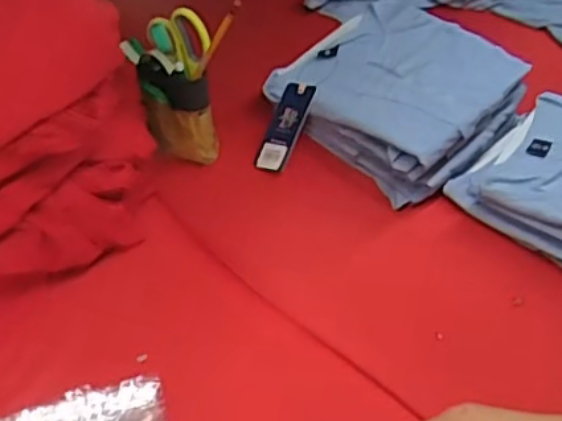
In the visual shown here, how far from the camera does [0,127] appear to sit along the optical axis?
0.70m

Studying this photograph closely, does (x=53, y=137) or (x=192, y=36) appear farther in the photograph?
(x=192, y=36)

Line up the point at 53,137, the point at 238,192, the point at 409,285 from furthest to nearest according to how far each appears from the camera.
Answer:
the point at 238,192 > the point at 409,285 > the point at 53,137

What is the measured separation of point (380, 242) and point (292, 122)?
20.1cm

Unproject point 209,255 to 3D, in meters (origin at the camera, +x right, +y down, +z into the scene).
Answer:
(-0.079, 0.050, 0.862)

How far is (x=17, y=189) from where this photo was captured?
0.74m

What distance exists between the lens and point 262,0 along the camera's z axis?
143.9 cm

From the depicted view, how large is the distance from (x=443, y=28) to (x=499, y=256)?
1.051 ft

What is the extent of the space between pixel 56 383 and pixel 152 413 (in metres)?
0.10

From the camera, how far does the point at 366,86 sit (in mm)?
938

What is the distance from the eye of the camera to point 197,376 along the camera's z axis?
2.498 feet

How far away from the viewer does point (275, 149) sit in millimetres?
952

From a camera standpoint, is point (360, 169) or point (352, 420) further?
point (360, 169)

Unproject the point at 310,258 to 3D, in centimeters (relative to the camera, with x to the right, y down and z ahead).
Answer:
(3.3, 5.4, 86.1)

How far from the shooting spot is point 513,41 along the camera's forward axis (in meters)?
1.13

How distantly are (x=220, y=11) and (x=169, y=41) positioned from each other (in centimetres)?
70.7

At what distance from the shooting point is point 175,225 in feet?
2.92

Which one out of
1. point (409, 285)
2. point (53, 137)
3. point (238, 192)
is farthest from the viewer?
point (238, 192)

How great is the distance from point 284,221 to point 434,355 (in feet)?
0.80

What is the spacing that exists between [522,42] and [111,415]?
2.626ft

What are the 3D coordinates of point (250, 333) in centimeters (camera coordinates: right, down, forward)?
(-3.1, 12.8, 80.0)

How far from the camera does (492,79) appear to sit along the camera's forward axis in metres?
0.90

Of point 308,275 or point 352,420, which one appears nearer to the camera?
point 352,420
